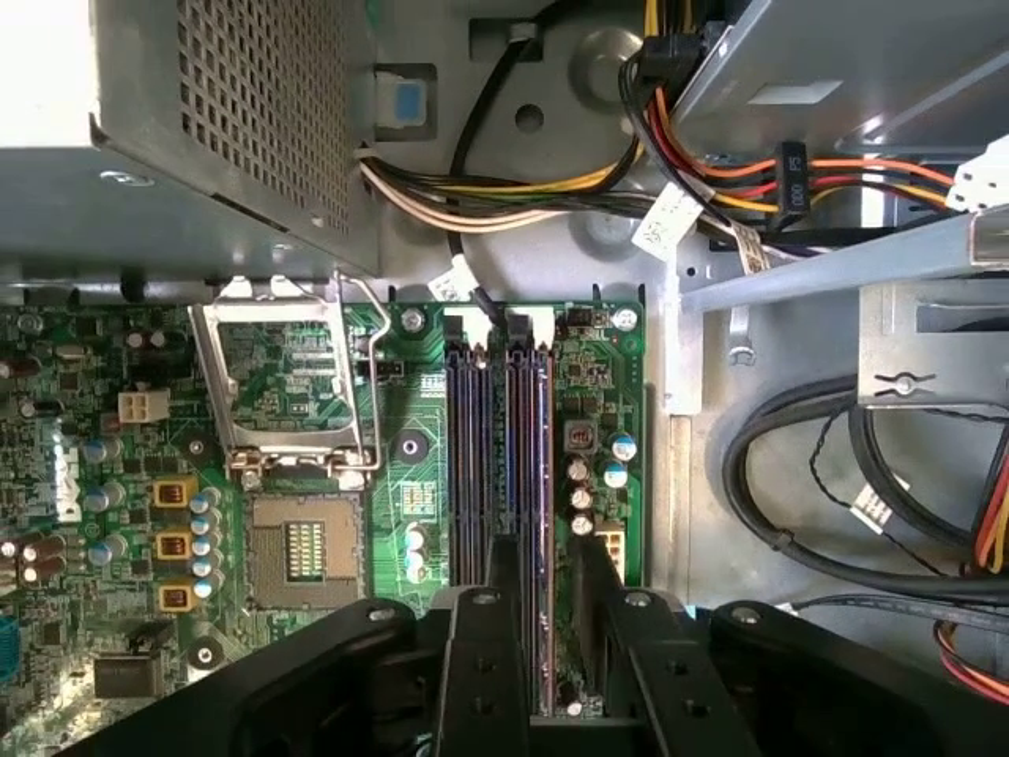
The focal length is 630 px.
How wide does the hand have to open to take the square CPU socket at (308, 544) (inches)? 1.5 in
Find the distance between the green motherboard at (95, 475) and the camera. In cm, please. 21.8 cm
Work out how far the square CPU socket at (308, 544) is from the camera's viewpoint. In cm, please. 21.9 cm
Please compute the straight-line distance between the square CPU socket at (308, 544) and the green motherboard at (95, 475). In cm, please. 7.9 cm
